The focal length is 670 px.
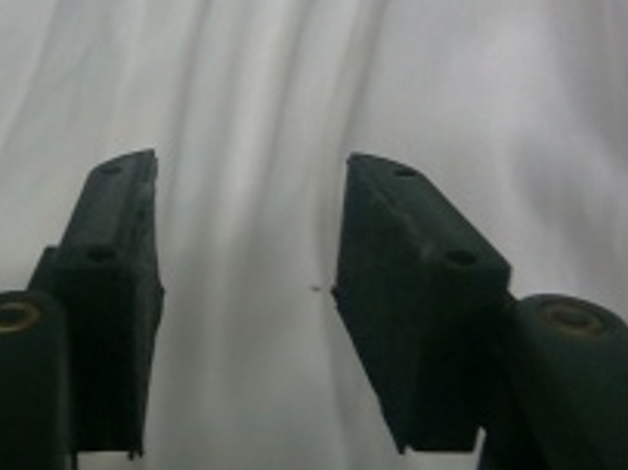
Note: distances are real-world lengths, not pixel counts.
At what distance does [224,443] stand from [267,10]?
5.07 inches

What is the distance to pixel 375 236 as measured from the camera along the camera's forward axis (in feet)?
0.314

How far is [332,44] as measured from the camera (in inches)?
7.99

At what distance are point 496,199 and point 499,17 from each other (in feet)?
0.190

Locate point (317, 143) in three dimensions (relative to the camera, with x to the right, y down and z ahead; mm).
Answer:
(0, -26, 191)

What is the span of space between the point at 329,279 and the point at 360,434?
3.7cm

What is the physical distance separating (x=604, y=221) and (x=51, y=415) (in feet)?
0.510

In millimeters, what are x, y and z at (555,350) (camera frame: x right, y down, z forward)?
(24, 11, 74)

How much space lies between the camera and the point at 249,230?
0.601 feet

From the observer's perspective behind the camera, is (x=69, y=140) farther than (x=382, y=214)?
Yes

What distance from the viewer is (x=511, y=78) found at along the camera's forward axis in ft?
0.642

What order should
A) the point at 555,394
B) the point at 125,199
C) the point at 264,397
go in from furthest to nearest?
the point at 264,397 > the point at 125,199 > the point at 555,394

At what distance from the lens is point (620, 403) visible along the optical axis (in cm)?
6.8

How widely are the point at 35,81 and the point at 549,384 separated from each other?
178 millimetres

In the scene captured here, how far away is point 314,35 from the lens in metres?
0.204

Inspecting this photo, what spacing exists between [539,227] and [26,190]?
0.139 metres

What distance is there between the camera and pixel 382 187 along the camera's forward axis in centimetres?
9.7

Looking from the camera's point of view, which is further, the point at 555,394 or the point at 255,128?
the point at 255,128

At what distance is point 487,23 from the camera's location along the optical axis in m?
0.202

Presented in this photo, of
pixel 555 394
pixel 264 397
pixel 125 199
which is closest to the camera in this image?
pixel 555 394

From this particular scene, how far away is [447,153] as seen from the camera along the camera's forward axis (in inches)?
7.38

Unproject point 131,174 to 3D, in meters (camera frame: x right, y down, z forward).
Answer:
(-0.028, -0.009, 0.101)

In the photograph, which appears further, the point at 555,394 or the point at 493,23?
the point at 493,23
